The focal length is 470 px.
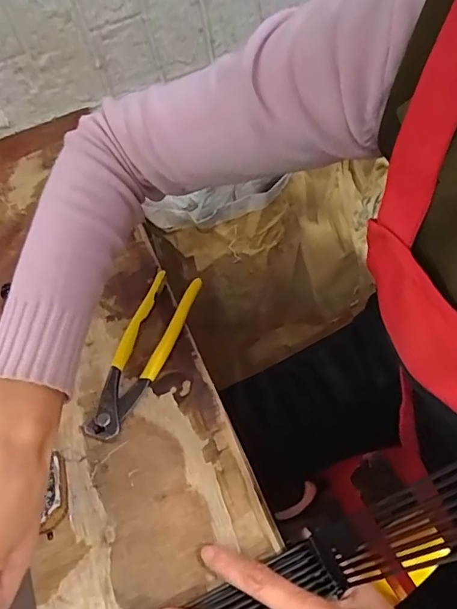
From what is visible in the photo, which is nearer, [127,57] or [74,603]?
[74,603]

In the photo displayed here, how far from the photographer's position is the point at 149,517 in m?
0.348

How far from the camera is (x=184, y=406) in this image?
0.391m

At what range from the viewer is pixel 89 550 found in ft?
1.111

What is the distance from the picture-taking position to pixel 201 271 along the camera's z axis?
0.594 metres

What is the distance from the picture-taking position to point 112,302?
18.07 inches

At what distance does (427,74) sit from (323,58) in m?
0.059

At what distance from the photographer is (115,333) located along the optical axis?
0.442 m

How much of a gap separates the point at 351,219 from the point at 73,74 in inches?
16.13

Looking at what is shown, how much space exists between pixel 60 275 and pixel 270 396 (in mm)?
252

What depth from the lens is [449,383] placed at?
30.0 cm

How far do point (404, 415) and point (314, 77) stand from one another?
0.352 metres

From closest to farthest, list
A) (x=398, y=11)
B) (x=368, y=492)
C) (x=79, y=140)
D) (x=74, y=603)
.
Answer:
(x=398, y=11), (x=74, y=603), (x=79, y=140), (x=368, y=492)

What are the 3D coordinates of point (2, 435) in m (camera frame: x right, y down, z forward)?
(-0.137, 0.080, 0.289)

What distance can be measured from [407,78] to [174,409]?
286 mm

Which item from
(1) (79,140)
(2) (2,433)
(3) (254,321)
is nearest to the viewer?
(2) (2,433)

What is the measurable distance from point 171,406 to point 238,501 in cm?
9.5

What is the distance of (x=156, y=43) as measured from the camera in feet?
2.053

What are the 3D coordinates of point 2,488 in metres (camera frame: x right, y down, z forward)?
(-0.132, 0.107, 0.276)

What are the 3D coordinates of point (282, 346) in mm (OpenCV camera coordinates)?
(84, 64, 731)

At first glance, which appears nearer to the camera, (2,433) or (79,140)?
(2,433)

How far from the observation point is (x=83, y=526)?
349 mm

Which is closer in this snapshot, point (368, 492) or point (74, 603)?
point (74, 603)
